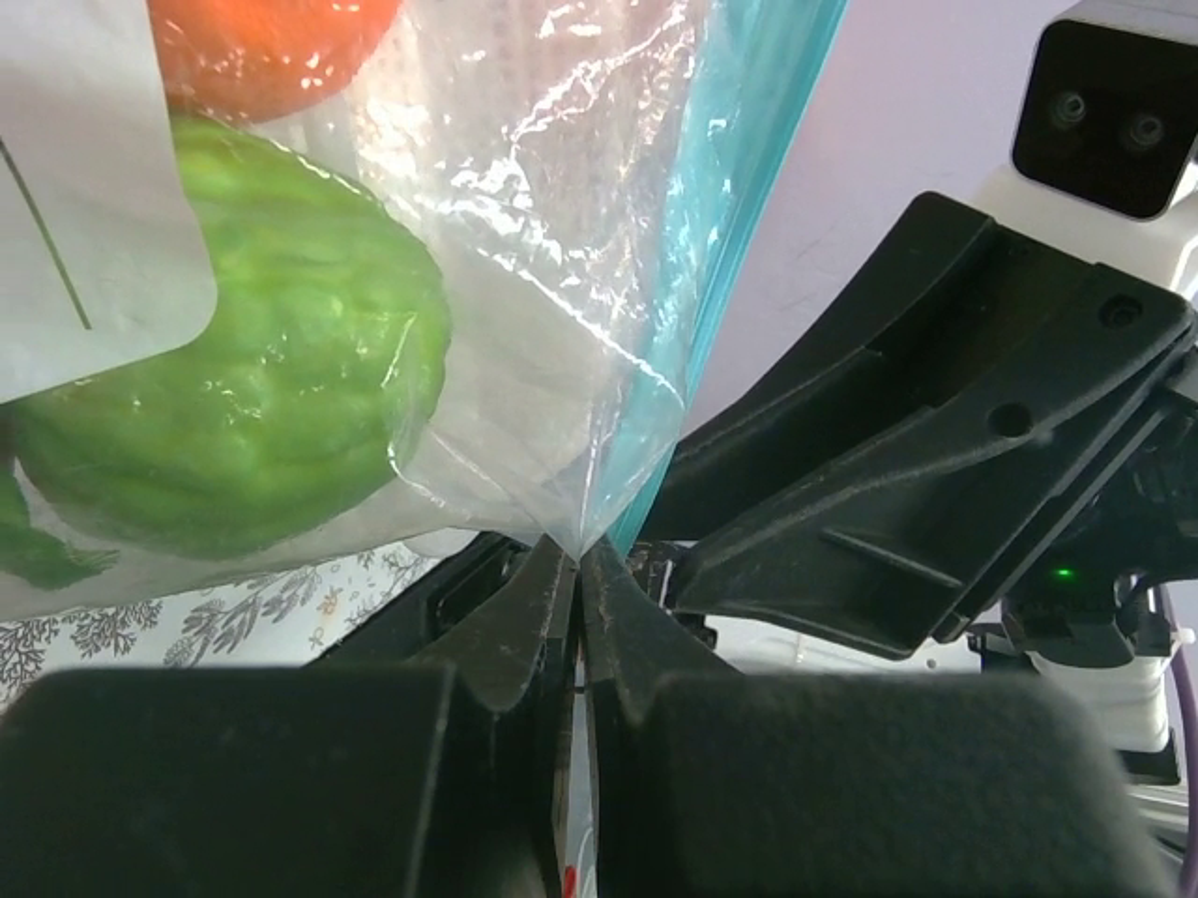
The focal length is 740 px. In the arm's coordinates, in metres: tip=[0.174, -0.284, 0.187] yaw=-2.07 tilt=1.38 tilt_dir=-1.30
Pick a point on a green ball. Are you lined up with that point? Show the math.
Green ball: at (225, 356)
Where the gripper would land if it went straight down: (577, 544)
Error right in the image ≈ -0.071 m
Error up in the image ≈ 0.038 m
Image right, in the arm's axes = (cos(yaw), sin(yaw)) = (cos(-2.07), sin(-2.07)) = (-0.479, -0.878)
Image up, in the arm's axes = (-sin(yaw), cos(yaw)) = (0.878, -0.479)
Move = error right × image right + error up × image up = -0.071 × (-0.479, -0.878) + 0.038 × (0.878, -0.479) = (0.067, 0.044) m
New position = tip + move = (0.174, -0.284) + (0.067, 0.044) = (0.241, -0.240) m
Length of the move = √(0.067² + 0.044²) = 0.080 m
Lined up (within 0.02 m)? 0.080 ≥ 0.02, so no
